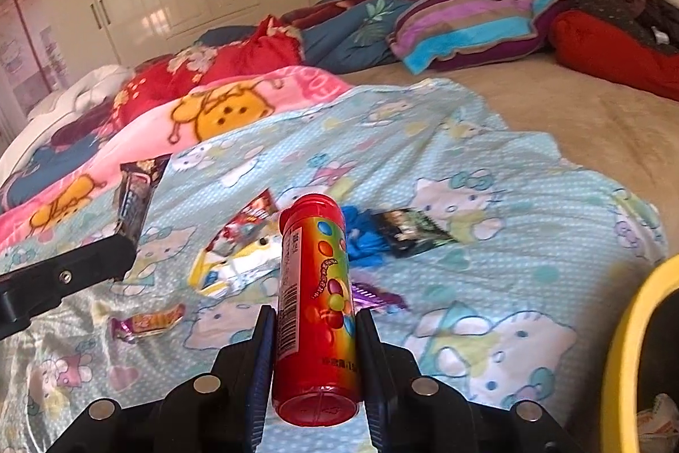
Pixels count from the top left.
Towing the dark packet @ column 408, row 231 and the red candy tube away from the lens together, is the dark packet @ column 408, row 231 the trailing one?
No
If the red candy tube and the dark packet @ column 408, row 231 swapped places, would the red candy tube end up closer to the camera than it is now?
No
